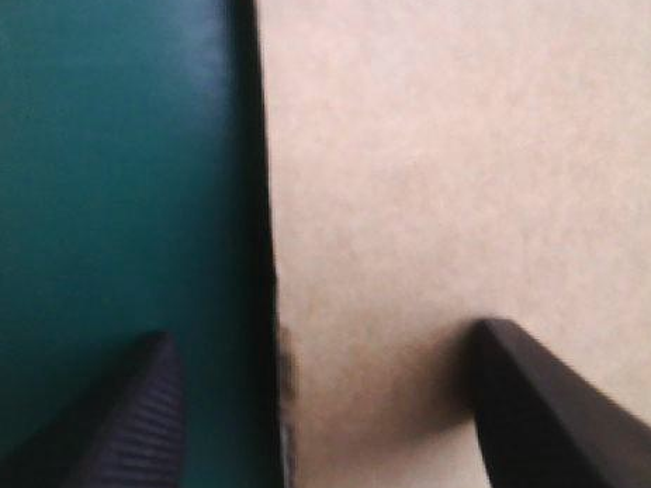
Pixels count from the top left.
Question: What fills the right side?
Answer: brown cardboard, maybe a box

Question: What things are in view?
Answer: A brown cardboard piece, a dark green surface and two dark gripper fingers.

Question: I'd like the distance from the camera to the board @ (509,104). Roughly is fine. Don't use digits.
Answer: eleven centimetres

Question: Estimate, in the real 3D scene, the distance from the spot at (318,79) to the board @ (509,104). Roughly is fine. Don't use digits.
Answer: three centimetres

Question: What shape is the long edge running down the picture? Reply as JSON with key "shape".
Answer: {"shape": "straight"}

Question: Now find how far the spot at (632,436) is from the spot at (255,419). Roughly is fine. Don't use digits.
Answer: seven centimetres

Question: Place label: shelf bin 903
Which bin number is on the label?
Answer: bin 903

